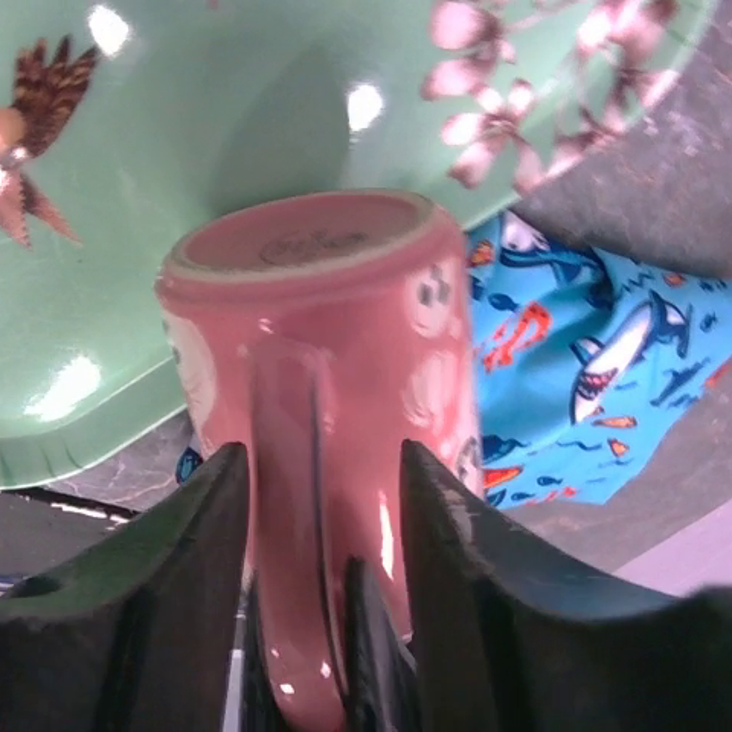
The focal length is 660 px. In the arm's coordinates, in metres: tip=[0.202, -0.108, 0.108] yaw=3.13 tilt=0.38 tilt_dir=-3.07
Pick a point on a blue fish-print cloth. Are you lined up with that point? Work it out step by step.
Blue fish-print cloth: at (607, 334)
Going straight down, the gripper lands at: (320, 450)
Error right in the picture ≈ 0.152 m
Error up in the picture ≈ -0.075 m, ignoring height (the point only appears above the landing spot because of the viewpoint)
Picture right, in the arm's axes = (cos(yaw), sin(yaw)) = (cos(3.13), sin(3.13)) = (-1.000, 0.012)
Picture up, in the arm's axes = (-sin(yaw), cos(yaw)) = (-0.012, -1.000)
Move = error right × picture right + error up × picture up = 0.152 × (-1.000, 0.012) + (-0.075) × (-0.012, -1.000) = (-0.151, 0.077) m
New position = tip + move = (0.202, -0.108) + (-0.151, 0.077) = (0.051, -0.031) m
Distance to move = √((-0.151)² + 0.077²) = 0.169 m
Lined up (within 0.02 m)? 0.169 ≥ 0.02, so no
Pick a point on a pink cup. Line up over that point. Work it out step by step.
Pink cup: at (311, 288)
Going straight down, the gripper lands at: (320, 450)
Error right in the picture ≈ 0.008 m
Error up in the picture ≈ 0.026 m
Picture right, in the arm's axes = (cos(yaw), sin(yaw)) = (cos(3.13), sin(3.13)) = (-1.000, 0.012)
Picture up, in the arm's axes = (-sin(yaw), cos(yaw)) = (-0.012, -1.000)
Move = error right × picture right + error up × picture up = 0.008 × (-1.000, 0.012) + 0.026 × (-0.012, -1.000) = (-0.008, -0.026) m
New position = tip + move = (0.202, -0.108) + (-0.008, -0.026) = (0.194, -0.134) m
Distance to move = √((-0.008)² + (-0.026)²) = 0.027 m
Lined up before the move (within 0.02 m)? 0.027 ≥ 0.02, so no
